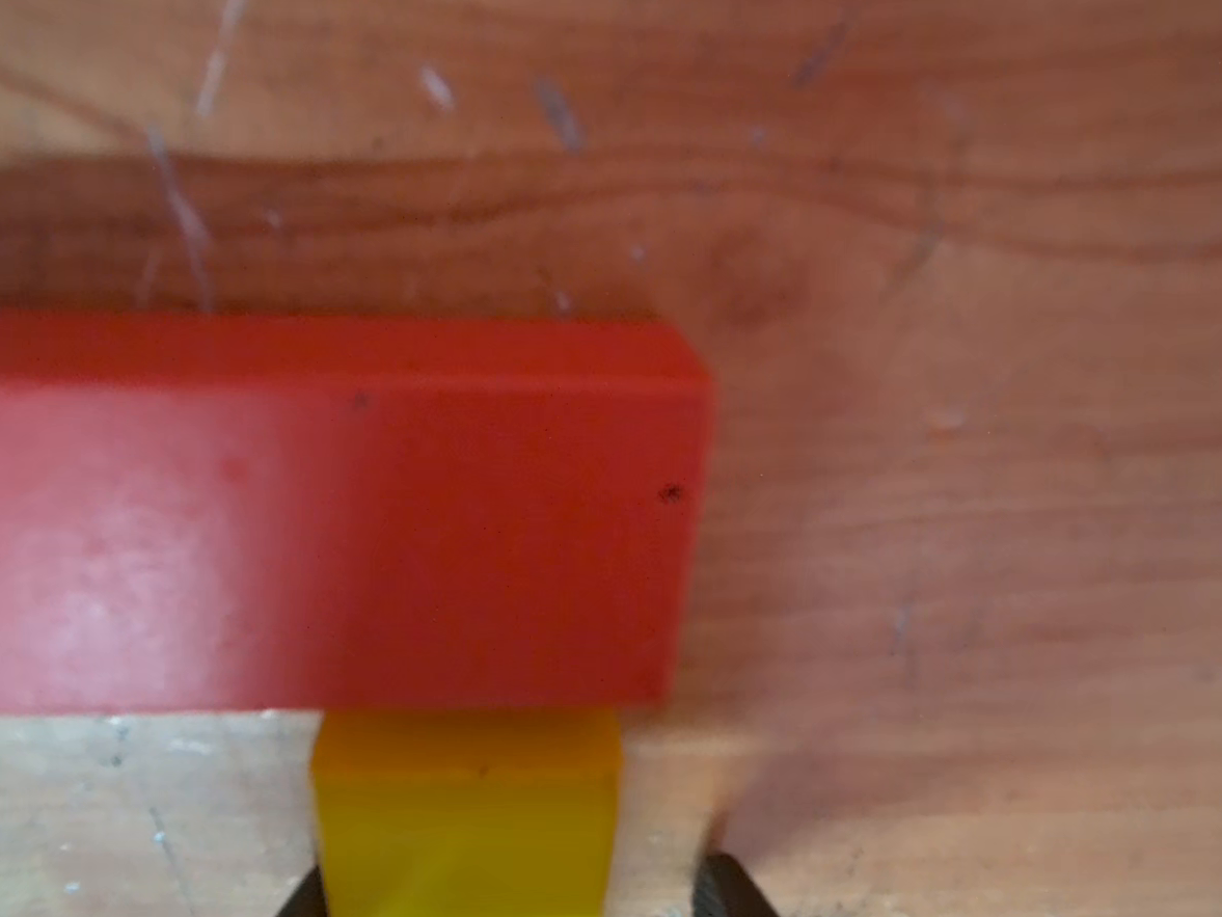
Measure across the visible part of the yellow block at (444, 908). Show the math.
Physical size ≈ 2.9 cm
Edges: (328, 909), (602, 907)
Size in the image = √((602 - 328)² + (909 - 907)²) = 274 px
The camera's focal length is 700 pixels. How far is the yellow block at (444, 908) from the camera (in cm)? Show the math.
Distance from the camera = focal length × physical size / size in the image = 700 × 2.9 / 274 = 7.4 cm
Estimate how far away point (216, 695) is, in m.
0.060
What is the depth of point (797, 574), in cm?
7.7
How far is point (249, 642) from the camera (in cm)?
5.8
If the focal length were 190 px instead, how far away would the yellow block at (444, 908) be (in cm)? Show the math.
Distance from the camera = focal length × physical size / size in the image = 190 × 2.9 / 274 = 2.0 cm
